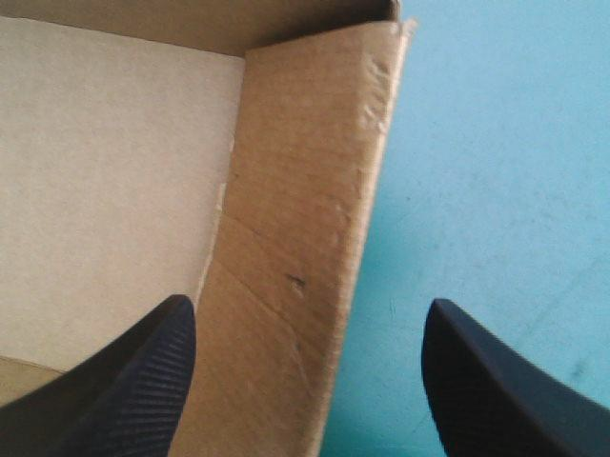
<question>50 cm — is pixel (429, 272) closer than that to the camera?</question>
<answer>yes</answer>
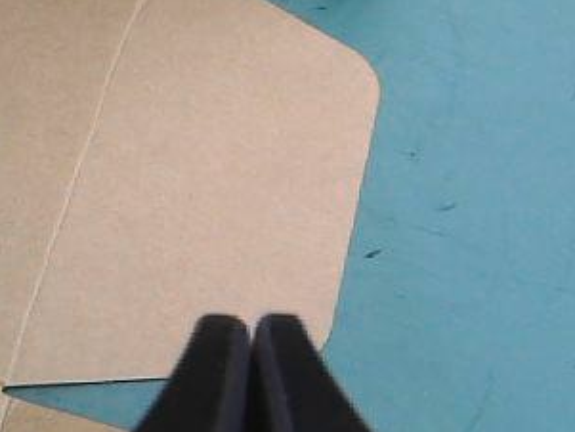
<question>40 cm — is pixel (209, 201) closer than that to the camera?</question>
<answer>yes</answer>
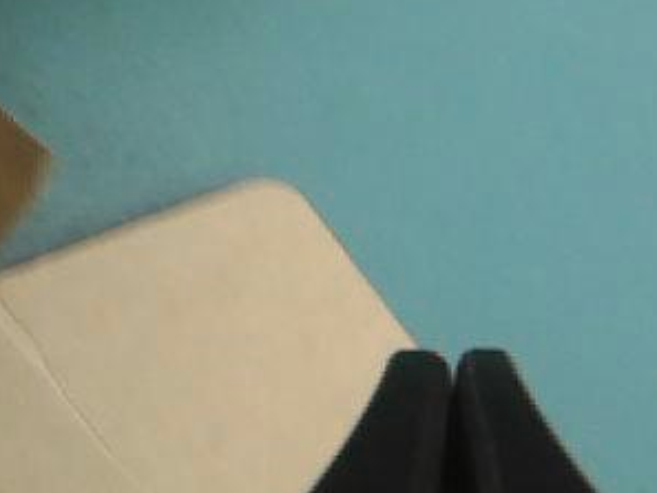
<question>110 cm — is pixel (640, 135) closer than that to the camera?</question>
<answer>yes</answer>
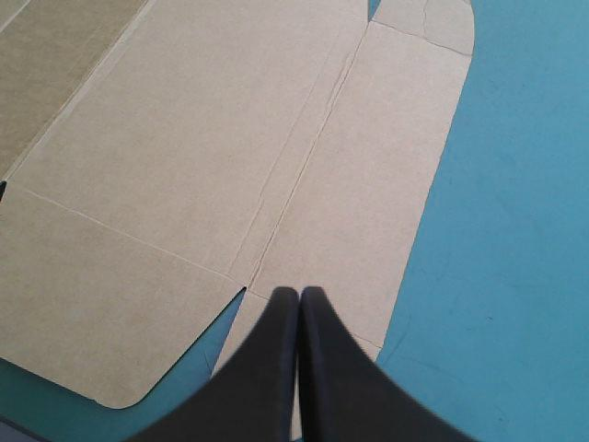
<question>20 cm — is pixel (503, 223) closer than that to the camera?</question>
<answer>no</answer>
